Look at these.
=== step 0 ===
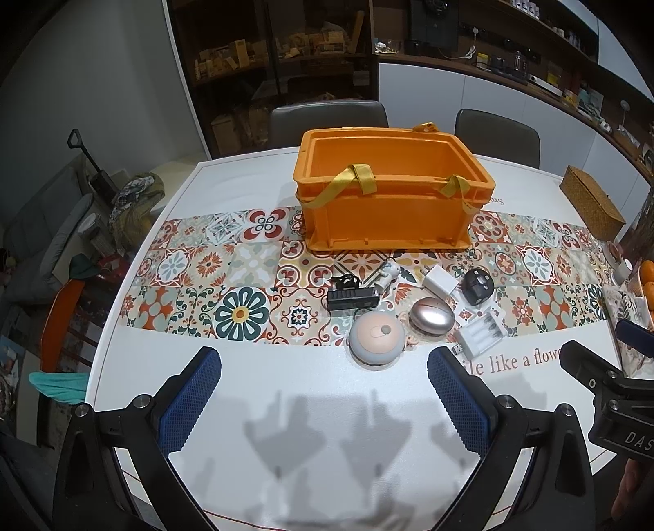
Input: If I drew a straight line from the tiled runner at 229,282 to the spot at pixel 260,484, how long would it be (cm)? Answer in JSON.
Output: {"result_cm": 31.7}
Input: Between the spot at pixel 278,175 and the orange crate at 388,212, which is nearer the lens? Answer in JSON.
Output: {"result": "orange crate at 388,212"}
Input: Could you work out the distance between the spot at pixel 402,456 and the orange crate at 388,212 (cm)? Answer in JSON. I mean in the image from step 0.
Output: {"result_cm": 33.0}
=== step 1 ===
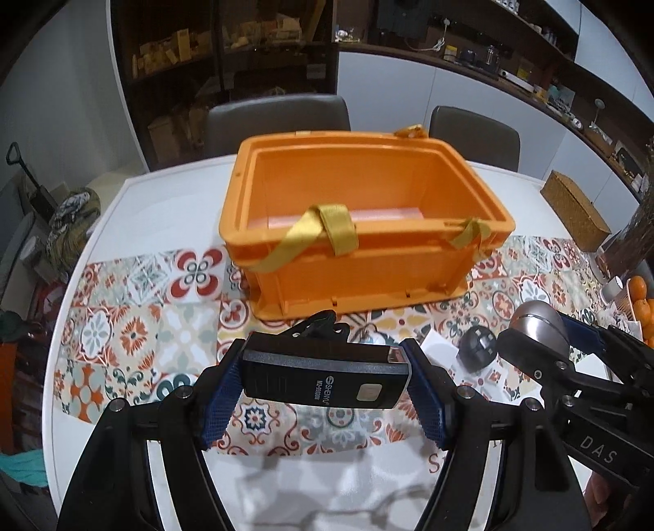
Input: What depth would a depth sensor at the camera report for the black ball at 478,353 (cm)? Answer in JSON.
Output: {"result_cm": 25.4}
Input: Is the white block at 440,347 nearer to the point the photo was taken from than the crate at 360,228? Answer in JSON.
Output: {"result": false}
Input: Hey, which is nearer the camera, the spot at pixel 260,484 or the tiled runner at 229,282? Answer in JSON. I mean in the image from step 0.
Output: {"result": "spot at pixel 260,484"}
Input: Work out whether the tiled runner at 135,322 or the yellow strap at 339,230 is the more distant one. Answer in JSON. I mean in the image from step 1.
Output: {"result": "tiled runner"}
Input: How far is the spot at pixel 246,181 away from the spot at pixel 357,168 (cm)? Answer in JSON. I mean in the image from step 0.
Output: {"result_cm": 39.6}
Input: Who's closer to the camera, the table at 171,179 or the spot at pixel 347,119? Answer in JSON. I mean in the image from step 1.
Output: {"result": "table at 171,179"}
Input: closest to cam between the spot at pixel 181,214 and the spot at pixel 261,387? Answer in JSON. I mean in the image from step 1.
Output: {"result": "spot at pixel 261,387"}
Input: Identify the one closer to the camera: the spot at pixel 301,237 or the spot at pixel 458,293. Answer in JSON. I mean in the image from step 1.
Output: {"result": "spot at pixel 301,237"}
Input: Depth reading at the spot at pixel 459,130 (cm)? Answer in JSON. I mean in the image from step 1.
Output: {"result_cm": 53.7}
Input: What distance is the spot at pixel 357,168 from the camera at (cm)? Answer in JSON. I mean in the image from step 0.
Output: {"result_cm": 29.3}
